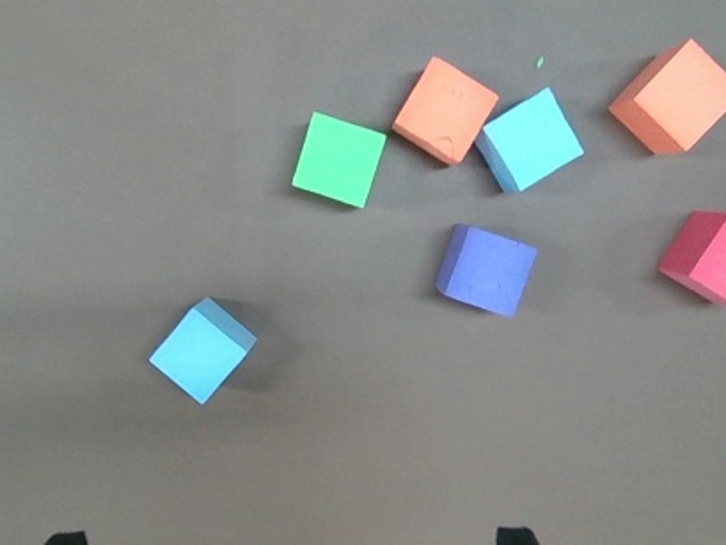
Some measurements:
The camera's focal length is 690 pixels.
> Moving the blue block at (206, 347) horizontally to reach the orange block at (680, 94): right or left?
right
> With the gripper fingers opening to 80 millimeters, is the green block at (341, 155) narrow enough to fit between them? Write 1 for yes and 0 for no.
1
> Given that the green block at (341, 155) won't move, must the orange block at (680, 94) go left or right to reach it?
left
> On screen, must the blue block at (206, 347) move down or up to reach the orange block at (680, 94)?
up
